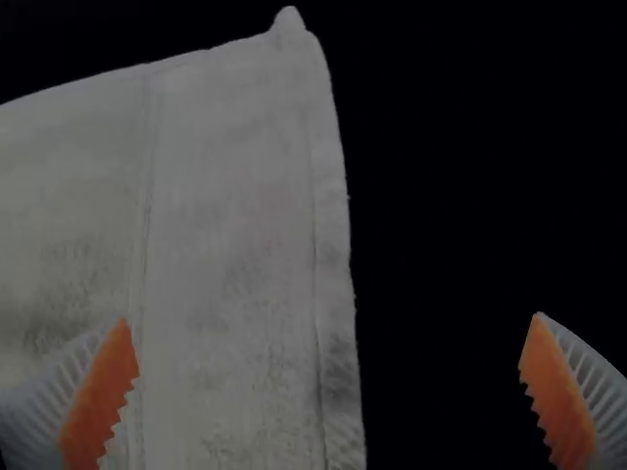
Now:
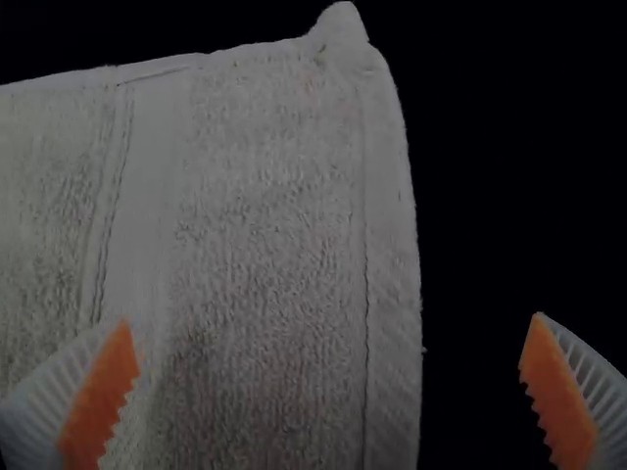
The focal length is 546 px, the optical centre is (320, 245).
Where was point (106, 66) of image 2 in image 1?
[140, 64]
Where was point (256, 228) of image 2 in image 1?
[245, 143]
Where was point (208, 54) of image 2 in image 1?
[209, 50]
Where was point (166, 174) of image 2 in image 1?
[188, 122]
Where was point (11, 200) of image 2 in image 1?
[84, 152]
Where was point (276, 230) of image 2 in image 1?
[257, 143]
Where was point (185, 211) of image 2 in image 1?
[202, 140]
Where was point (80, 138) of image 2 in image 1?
[130, 109]
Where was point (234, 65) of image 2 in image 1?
[225, 55]
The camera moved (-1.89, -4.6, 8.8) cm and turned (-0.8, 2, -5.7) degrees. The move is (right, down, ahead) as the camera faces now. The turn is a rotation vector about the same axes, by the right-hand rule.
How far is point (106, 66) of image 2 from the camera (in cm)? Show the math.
Same point in image 1: (140, 64)
Lens distortion: too large to triangulate
Estimated depth ≈ 16.7 cm
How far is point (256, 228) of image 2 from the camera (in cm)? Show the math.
Same point in image 1: (245, 143)
Lens distortion: small
With the camera's turn undone = (245, 143) rotated by (0.8, -2, 5.7) degrees = (236, 127)
Parallax in y = 127 - 228 = -101 px
Pixels from centre = 127 - 245 = -118 px
Depth = (focal length · move down - pixels from centre · move ahead) / parallax = (546 · (-4.6) - (-118) · 8.8) / (-101) = (-2511.6 - (-1038.4)) / (-101) = -1473.2 / (-101) = 14.6 cm
